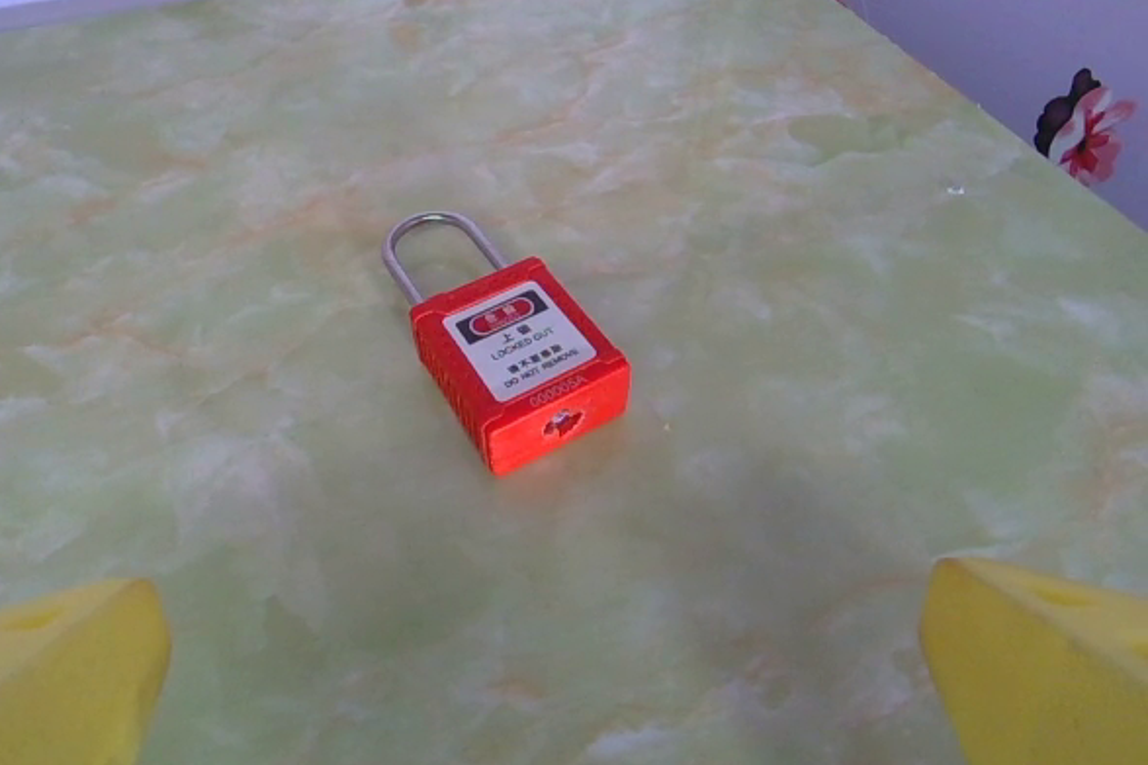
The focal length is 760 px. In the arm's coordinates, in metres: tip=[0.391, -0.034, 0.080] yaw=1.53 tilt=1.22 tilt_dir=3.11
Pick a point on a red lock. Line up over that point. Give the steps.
Red lock: at (519, 357)
Spot straight below the gripper: (555, 763)
Offset right in the image ≈ -0.005 m
Offset up in the image ≈ 0.081 m
Image right, in the arm's axes = (cos(yaw), sin(yaw)) = (cos(1.53), sin(1.53)) = (0.041, 0.999)
Image up, in the arm's axes = (-sin(yaw), cos(yaw)) = (-0.999, 0.041)
Move = offset right × image right + offset up × image up = -0.005 × (0.041, 0.999) + 0.081 × (-0.999, 0.041) = (-0.081, -0.002) m
New position = tip + move = (0.391, -0.034) + (-0.081, -0.002) = (0.310, -0.036) m
Length of the move = √((-0.081)² + (-0.002)²) = 0.081 m
Lined up before moving (within 0.02 m)? 0.081 ≥ 0.02, so no
